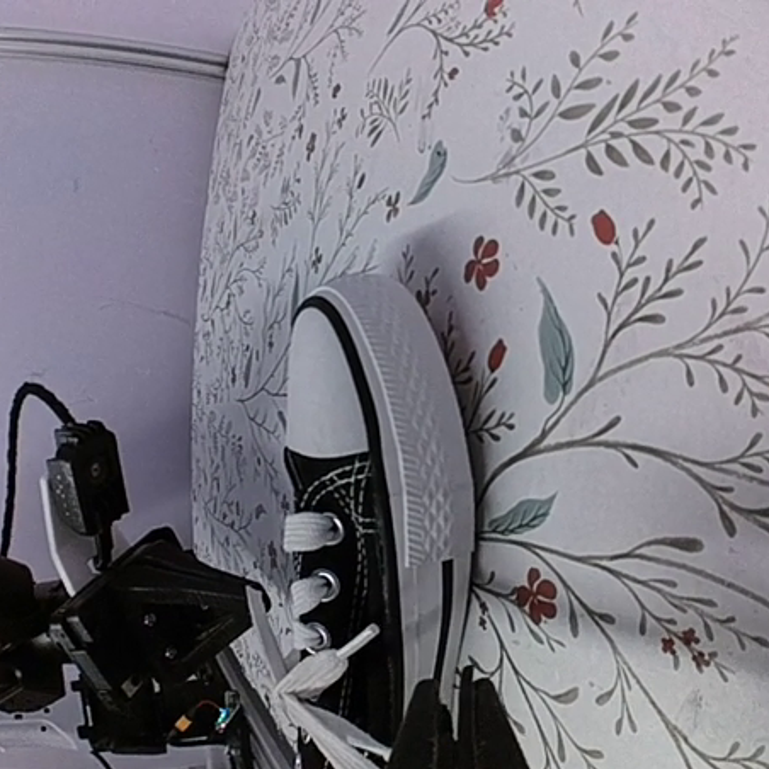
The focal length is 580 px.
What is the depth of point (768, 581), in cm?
9.2
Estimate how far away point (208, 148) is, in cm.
69.4
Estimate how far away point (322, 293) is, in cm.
17.0
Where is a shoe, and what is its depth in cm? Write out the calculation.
Location: (381, 526)
Opposite edges: (284, 543), (469, 551)
Apparent span = sqrt((469 - 284)^2 + (551 - 543)^2) = 185 px
True span ≈ 5.3 cm
Depth = focal length * true span / apparent span = 580 * 5.3 / 185 = 16.6 cm
